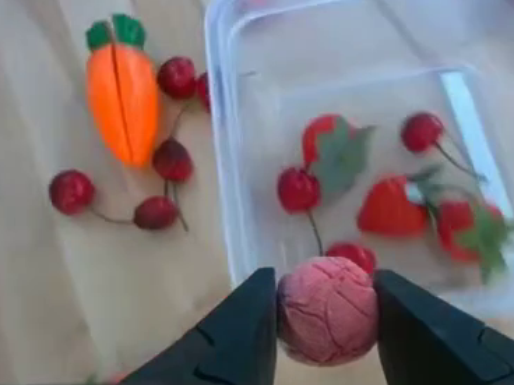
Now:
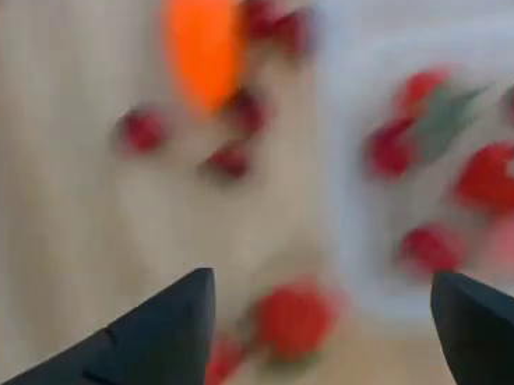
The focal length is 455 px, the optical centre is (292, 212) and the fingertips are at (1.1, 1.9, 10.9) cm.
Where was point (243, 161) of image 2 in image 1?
[171, 208]
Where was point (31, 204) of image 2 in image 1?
out of view
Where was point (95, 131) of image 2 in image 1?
[28, 193]
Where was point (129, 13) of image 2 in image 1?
[58, 86]
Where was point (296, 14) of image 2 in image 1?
[207, 77]
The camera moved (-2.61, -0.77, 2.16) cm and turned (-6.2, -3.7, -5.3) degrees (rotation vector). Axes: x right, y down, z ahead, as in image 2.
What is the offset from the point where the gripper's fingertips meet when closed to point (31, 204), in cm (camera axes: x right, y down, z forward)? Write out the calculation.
In image 1: out of view, so can't triangulate
Estimated depth ≈ 24.7 cm
Right of the camera = (x − centre x) × depth ÷ focal length = (31 − 292) × 24.7 ÷ 455 = -14.2 cm
Down from the camera = (y − centre y) × depth ÷ focal length = (204 − 212) × 24.7 ÷ 455 = -0.4 cm
From the fingertips = (right, down, depth) − fingertips = (-14.2, -0.4, 24.7) − (1.1, 1.9, 10.9) = (-15.3, -2.3, 13.8) cm
Would the fingertips close on that exact spot? no
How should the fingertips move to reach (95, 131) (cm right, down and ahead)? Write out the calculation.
In image 1: (28, 193)
Lens distortion: small
Without the rotation = (28, 193) rotated by (6.2, 3.7, 5.3) degrees = (68, 122)
Shift in x = 68 − 95 = -27 px
Pixels from centre = 68 − 292 = -224 px
Depth = (focal length × move right − pixels from centre × move ahead) ÷ shift = (455 × (-2.61) − (-224) × 2.16) ÷ (-27) = (-1187.55 − (-483.84)) ÷ (-27) = -703.71 ÷ (-27) = 26.1 cm
Right of the camera = (x − centre x) × depth ÷ focal length = (95 − 292) × 26.1 ÷ 455 = -11.3 cm
Down from the camera = (y − centre y) × depth ÷ focal length = (131 − 212) × 26.1 ÷ 455 = -4.6 cm
From the fingertips = (right, down, depth) − fingertips = (-11.3, -4.6, 26.1) − (1.1, 1.9, 10.9) = (-12.4, -6.5, 15.2) cm
Would the fingertips close on that exact spot? no
